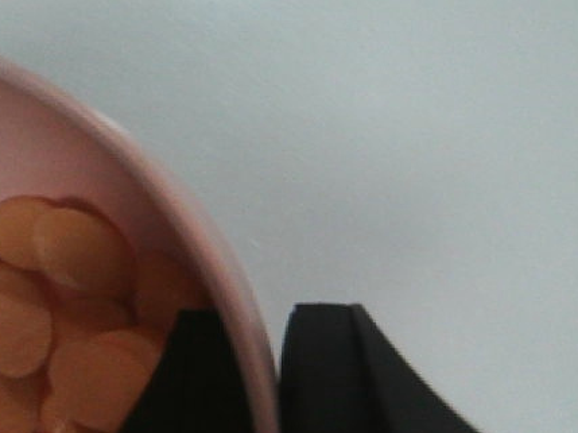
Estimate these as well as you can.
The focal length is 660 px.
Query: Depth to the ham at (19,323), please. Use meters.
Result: Its depth is about 0.144 meters.
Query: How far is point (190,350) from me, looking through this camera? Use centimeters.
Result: The camera is 10.2 centimeters from point (190,350).
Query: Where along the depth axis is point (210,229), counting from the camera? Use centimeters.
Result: The camera is 23.5 centimeters from point (210,229).
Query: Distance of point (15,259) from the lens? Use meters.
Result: The depth is 0.144 meters.
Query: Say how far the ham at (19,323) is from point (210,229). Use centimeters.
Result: approx 9.8 centimeters
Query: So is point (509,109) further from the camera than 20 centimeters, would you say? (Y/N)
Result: Y
